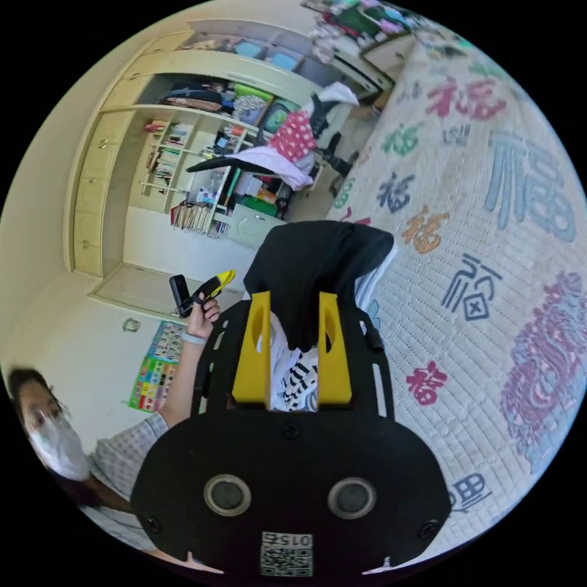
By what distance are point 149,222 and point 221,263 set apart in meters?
1.245

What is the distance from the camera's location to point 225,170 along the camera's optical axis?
1473 mm

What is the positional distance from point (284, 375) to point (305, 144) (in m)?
0.814

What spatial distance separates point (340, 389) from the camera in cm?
6.2

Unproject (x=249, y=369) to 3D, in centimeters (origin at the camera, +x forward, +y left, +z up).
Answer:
(6.9, 1.9, -3.0)

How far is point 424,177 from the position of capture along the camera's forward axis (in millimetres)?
189

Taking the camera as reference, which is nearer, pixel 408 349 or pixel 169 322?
pixel 408 349

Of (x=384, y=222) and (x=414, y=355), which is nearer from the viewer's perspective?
(x=414, y=355)

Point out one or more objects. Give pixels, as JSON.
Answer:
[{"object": "black t-shirt", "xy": [318, 263]}, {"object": "tall cream wall shelves", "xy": [183, 140]}]

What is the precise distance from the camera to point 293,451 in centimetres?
3.9

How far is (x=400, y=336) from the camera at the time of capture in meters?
0.202

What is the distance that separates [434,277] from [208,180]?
2.379m

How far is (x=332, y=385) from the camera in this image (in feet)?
0.207

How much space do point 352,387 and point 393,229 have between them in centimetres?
26.9

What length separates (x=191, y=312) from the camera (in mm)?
375

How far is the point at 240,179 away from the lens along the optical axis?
165.2cm

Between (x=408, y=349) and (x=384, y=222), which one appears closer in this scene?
(x=408, y=349)

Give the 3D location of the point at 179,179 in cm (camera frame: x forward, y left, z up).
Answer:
(159.7, 148.3, 153.9)
